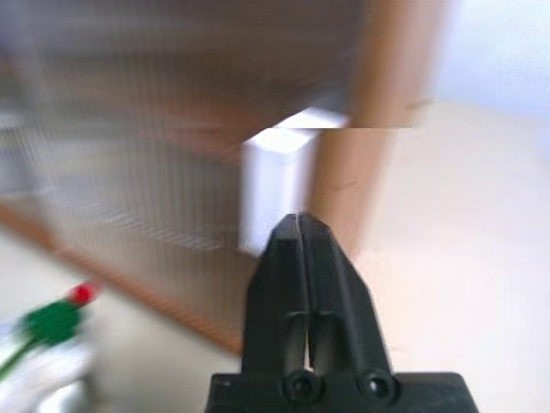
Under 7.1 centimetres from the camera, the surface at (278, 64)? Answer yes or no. No
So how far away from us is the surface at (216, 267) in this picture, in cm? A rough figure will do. 17 centimetres
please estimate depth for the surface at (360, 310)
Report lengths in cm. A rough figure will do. 7 centimetres
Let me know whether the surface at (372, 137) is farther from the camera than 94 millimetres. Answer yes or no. Yes
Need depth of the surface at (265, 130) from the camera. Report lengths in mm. 107 millimetres
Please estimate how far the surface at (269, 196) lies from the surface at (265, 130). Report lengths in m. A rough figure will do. 0.02 metres
